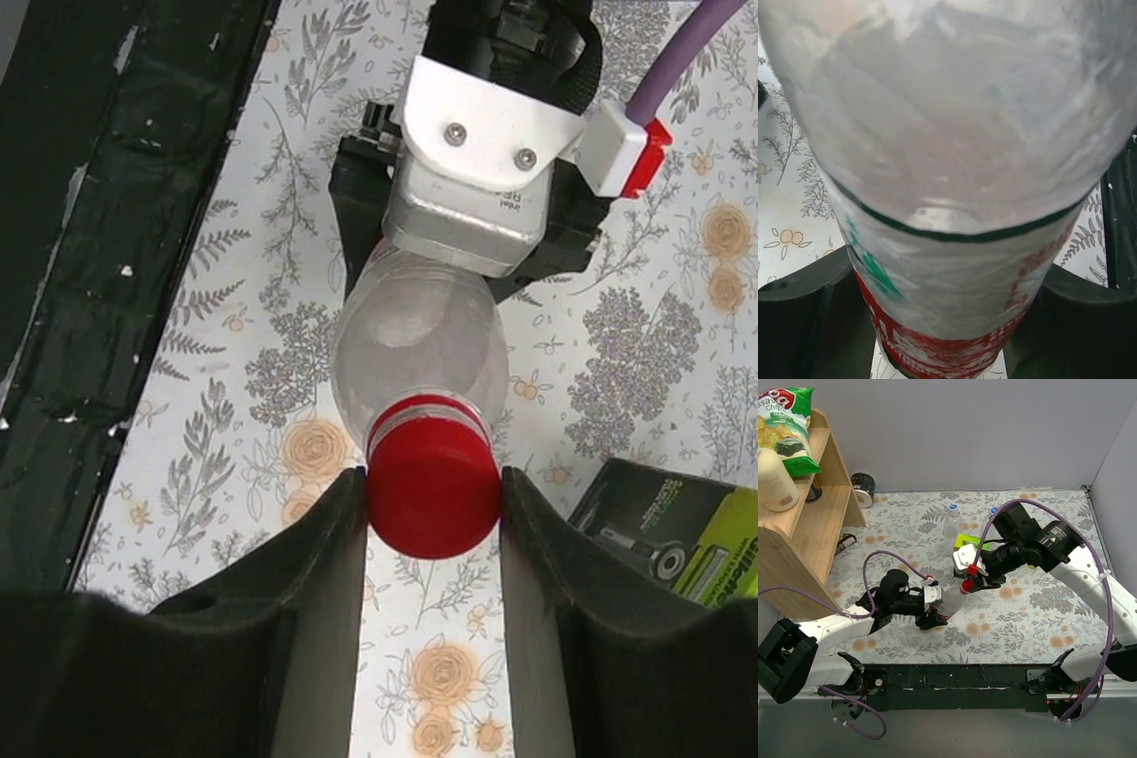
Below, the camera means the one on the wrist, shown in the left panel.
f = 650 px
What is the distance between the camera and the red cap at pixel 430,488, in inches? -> 5.4 in or so.
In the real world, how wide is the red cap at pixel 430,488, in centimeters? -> Close to 2.8 cm.
